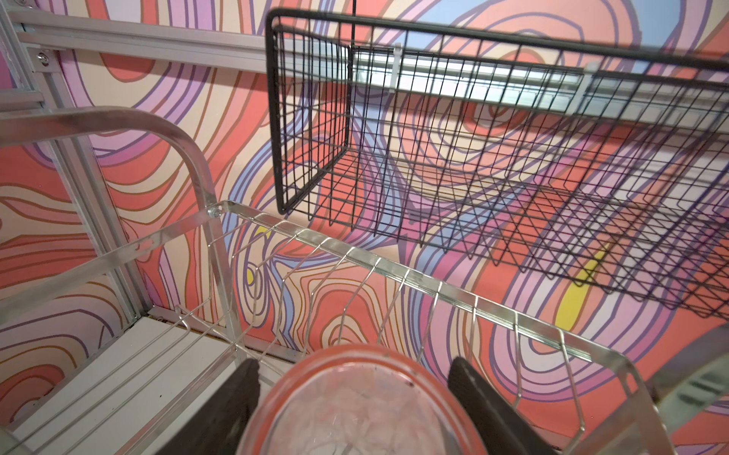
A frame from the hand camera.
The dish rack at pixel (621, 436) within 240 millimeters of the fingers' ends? yes
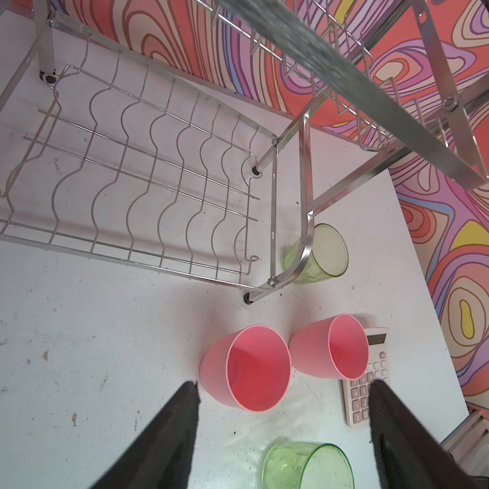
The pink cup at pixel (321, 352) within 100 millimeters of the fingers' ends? no
